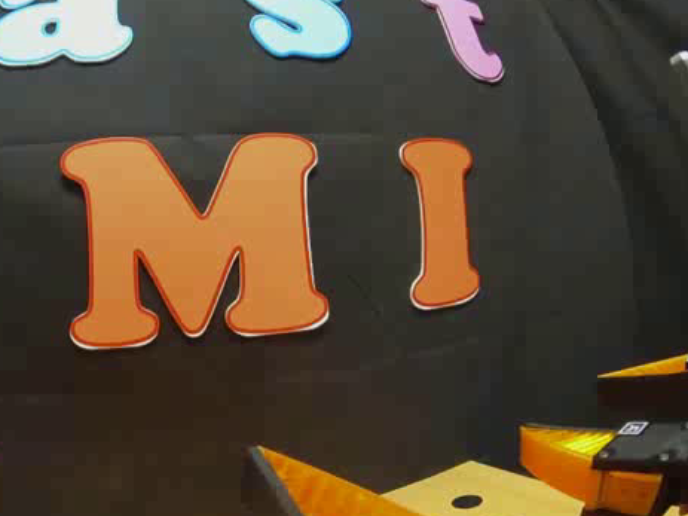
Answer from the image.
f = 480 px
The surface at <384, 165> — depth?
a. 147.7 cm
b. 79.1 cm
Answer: b. 79.1 cm
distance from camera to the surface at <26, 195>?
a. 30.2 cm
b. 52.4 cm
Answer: b. 52.4 cm
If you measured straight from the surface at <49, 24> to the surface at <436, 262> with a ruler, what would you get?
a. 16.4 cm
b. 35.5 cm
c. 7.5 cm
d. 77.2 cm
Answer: d. 77.2 cm
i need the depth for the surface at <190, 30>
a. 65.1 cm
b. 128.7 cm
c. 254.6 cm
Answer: a. 65.1 cm
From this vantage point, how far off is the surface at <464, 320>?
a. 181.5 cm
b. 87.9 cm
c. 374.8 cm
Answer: b. 87.9 cm
